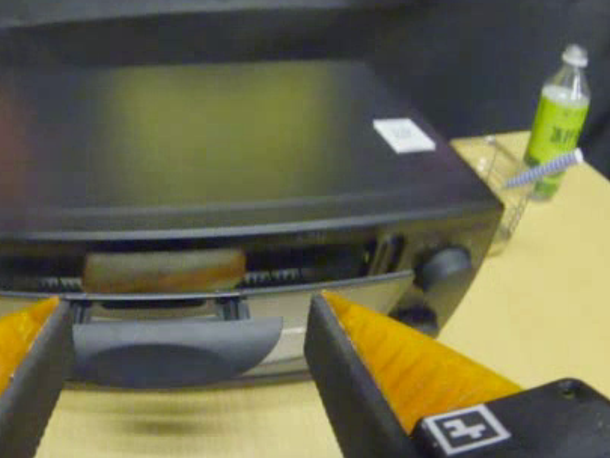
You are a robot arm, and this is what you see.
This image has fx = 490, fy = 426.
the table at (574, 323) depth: 0.400m.
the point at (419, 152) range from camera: 0.278m.
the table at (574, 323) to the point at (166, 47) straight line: 0.605m.
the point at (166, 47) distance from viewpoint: 0.567m.
